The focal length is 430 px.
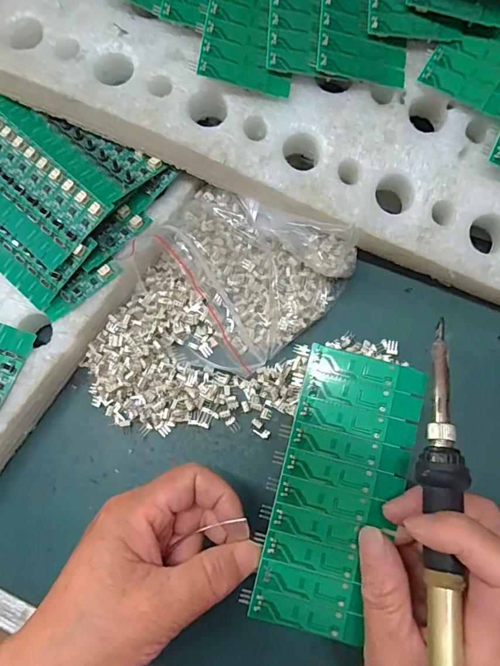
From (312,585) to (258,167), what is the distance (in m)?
0.250

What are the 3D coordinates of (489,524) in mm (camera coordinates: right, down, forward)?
(109, 87, 197)

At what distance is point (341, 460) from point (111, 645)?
0.426 ft

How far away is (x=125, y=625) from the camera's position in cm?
18.2

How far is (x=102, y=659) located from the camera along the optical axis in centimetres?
17.7

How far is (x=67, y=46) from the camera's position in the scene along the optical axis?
0.300 meters

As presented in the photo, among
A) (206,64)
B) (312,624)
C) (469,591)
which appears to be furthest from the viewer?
(206,64)

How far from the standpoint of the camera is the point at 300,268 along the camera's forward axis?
333 mm

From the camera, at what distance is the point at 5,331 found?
0.310m

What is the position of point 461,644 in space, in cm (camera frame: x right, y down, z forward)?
(8.5, 12.6, 17.5)

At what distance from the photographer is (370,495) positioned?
0.222 meters

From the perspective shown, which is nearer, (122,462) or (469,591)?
(469,591)

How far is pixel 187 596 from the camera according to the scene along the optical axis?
19.4 centimetres

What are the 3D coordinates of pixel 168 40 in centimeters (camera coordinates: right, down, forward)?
(-5.7, -20.3, 30.1)

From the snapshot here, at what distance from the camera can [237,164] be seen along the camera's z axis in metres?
0.289

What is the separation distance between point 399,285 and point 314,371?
150 millimetres

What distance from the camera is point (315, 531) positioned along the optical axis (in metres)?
0.220

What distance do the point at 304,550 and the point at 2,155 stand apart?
337 millimetres

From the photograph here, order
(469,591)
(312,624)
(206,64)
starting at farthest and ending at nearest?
(206,64)
(312,624)
(469,591)

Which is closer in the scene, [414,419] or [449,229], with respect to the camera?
[414,419]

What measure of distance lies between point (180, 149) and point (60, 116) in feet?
0.320

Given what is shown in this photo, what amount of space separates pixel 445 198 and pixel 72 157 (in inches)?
10.43

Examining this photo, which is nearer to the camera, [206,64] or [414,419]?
[414,419]
